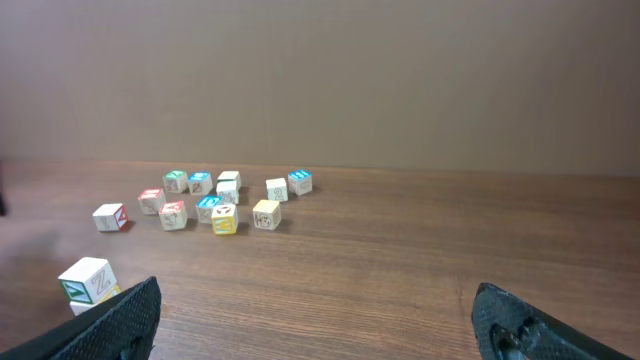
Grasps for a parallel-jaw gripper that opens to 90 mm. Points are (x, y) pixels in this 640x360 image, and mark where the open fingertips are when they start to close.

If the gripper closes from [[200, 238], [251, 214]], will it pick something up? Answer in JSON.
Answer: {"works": true}

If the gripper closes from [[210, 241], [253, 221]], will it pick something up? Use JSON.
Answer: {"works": false, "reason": "slips"}

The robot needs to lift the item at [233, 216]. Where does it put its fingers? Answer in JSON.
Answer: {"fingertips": [[198, 230], [240, 212]]}

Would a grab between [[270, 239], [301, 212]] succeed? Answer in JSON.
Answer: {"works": false, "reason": "misses"}

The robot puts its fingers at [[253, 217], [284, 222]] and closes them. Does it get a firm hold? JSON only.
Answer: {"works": true}

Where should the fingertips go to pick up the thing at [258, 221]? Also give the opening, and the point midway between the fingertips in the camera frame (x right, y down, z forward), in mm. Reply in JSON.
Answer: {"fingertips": [[247, 225], [288, 214]], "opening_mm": 61, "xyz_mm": [-70, 58, 464]}

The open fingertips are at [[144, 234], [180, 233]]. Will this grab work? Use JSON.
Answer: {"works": false, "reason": "misses"}

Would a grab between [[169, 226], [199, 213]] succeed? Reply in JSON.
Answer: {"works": false, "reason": "blocked"}

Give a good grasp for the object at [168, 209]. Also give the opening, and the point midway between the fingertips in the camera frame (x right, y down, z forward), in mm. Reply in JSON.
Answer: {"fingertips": [[158, 221], [191, 220]], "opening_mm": 50, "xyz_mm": [-208, 61, 475]}

